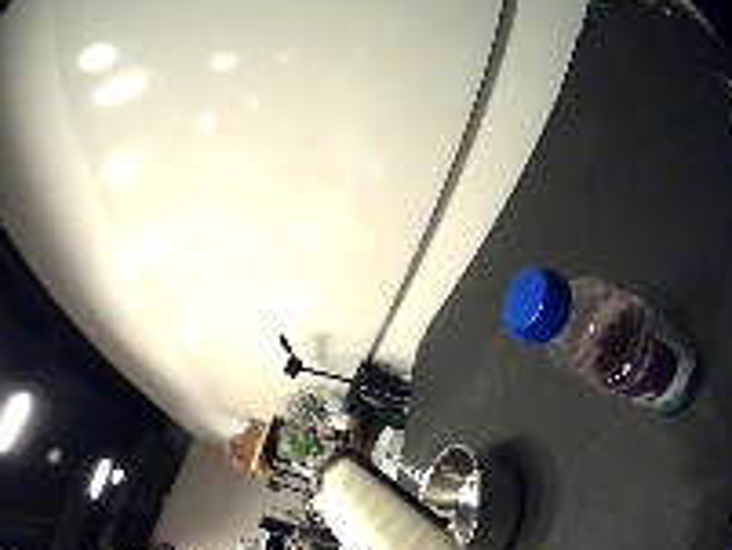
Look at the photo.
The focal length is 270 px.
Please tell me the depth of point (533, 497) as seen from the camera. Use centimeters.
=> I'd estimate 25.5 cm.
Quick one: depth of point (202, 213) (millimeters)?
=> I'd estimate 899 mm.
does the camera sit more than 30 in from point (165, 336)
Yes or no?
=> Yes.
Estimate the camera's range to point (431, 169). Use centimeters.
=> Somewhere near 68.4 cm.
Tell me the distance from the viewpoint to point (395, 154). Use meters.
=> About 0.678 m from the camera.
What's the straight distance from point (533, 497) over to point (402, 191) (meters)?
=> ~0.689 m
